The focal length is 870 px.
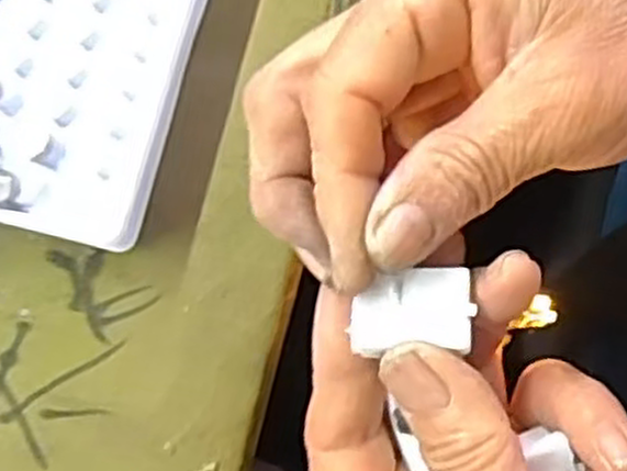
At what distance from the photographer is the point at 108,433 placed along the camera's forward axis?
251 mm

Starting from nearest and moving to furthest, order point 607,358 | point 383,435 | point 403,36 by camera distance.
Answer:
1. point 403,36
2. point 383,435
3. point 607,358

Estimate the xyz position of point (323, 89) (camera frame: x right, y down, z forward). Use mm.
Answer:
(2, -32, 188)

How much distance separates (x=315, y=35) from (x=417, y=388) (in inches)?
3.43

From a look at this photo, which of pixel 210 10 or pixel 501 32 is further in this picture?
pixel 210 10

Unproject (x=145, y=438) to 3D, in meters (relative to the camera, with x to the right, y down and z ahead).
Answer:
(-0.045, 0.055, 0.249)

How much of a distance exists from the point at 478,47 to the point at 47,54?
12.8cm

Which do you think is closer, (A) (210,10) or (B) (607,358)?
(A) (210,10)

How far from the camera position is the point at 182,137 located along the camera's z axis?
260mm

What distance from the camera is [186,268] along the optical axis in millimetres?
255

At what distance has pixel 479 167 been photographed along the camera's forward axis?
0.187m

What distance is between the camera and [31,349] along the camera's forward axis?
25.9 cm

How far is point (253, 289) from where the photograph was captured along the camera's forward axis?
250mm

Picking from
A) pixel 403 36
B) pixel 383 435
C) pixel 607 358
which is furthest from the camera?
pixel 607 358

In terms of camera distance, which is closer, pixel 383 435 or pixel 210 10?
pixel 383 435

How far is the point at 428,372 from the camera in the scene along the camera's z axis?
19.0 cm

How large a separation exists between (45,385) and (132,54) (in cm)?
9.6

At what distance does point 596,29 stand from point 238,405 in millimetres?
138

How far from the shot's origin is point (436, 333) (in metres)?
0.193

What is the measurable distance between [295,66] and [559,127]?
6.5cm

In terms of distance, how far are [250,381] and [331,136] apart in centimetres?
8.8

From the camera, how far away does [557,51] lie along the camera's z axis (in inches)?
7.15

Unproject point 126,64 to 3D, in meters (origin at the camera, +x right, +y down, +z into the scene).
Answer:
(-0.052, -0.048, 0.250)
